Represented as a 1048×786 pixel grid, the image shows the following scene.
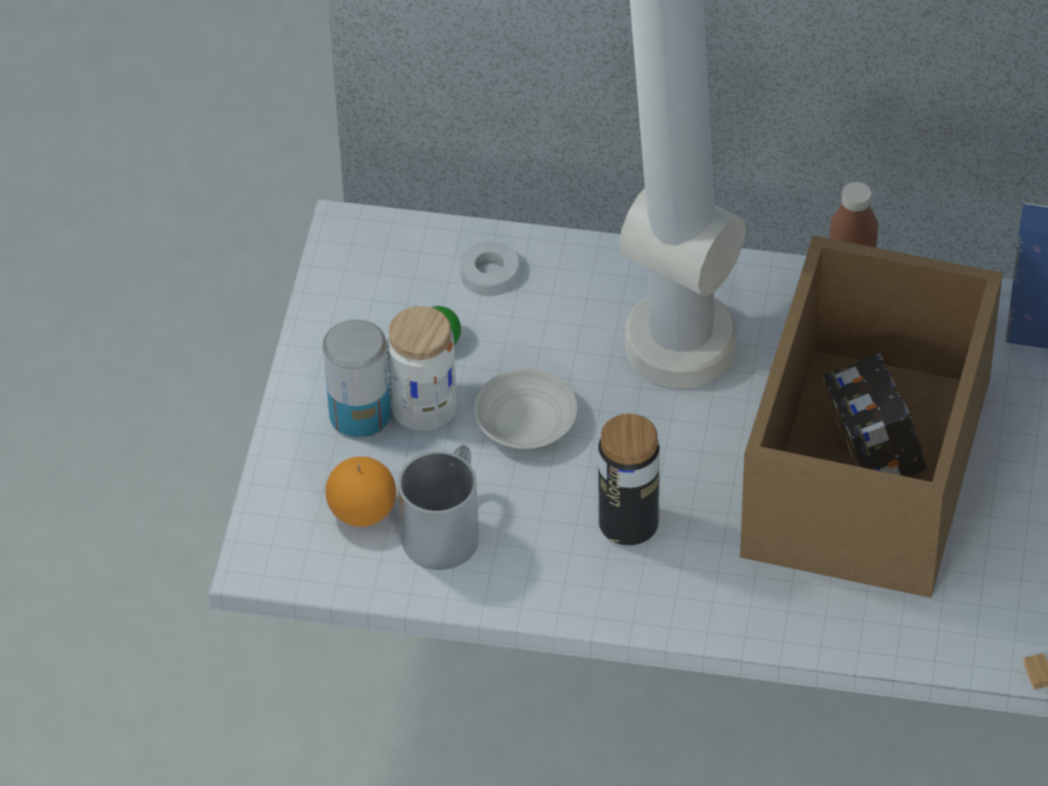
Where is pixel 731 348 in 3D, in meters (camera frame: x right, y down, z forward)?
(0.220, -0.047, 4.075)

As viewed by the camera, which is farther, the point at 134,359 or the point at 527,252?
the point at 134,359

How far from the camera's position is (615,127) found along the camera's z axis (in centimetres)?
431.2

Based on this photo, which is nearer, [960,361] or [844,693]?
[960,361]

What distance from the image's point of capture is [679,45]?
3674 millimetres

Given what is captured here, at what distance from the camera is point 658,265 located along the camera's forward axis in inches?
155.71

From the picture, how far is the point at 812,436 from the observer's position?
4.03m

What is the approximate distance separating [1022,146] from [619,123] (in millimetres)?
449

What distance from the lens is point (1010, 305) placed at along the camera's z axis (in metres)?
4.06

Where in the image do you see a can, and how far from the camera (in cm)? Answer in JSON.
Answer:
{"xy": [357, 378], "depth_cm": 396.5}

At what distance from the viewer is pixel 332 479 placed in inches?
155.02

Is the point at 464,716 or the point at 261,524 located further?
the point at 464,716

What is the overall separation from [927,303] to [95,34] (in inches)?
67.93

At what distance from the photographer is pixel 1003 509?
3.97 m

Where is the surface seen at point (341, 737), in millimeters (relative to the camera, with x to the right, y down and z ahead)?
(-217, 410, 4578)

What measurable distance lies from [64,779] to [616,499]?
98.3cm

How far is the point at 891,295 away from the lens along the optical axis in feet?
13.14

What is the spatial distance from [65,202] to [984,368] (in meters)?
1.61

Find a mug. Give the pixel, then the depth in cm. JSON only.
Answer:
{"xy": [439, 509], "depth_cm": 397.7}
